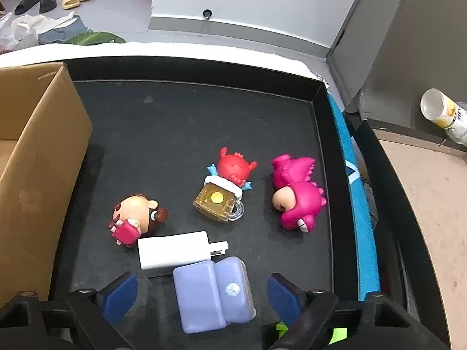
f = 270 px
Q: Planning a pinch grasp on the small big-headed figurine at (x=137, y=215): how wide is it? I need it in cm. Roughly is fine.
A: My estimate is 3 cm.
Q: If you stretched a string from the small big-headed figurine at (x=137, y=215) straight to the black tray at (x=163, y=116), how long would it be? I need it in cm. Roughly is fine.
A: approx 13 cm
